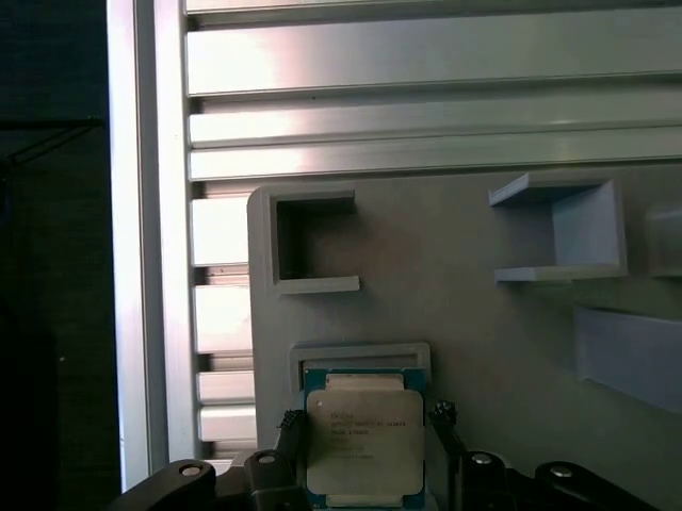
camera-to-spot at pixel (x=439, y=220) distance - 18.6 centimeters
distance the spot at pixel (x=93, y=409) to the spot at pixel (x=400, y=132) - 113.3 centimeters
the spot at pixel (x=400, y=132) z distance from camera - 19.5 centimeters
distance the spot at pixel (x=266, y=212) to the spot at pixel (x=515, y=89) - 13.3 centimeters
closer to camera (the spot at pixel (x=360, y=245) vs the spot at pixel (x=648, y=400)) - The spot at pixel (x=648, y=400)
